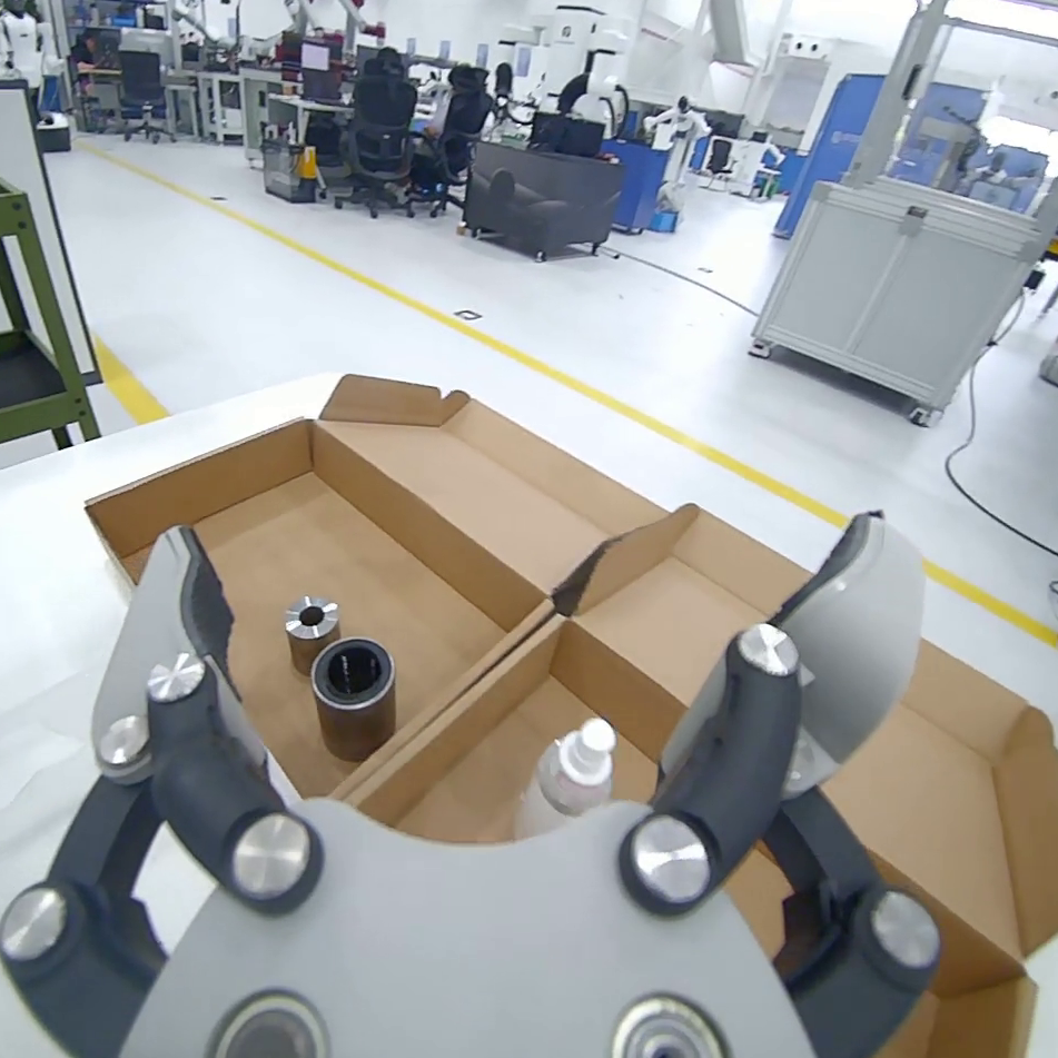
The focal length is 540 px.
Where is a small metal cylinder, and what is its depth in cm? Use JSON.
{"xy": [314, 628], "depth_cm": 38.0}
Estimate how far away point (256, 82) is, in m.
4.409
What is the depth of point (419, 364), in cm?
209.6
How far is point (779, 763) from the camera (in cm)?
7.1
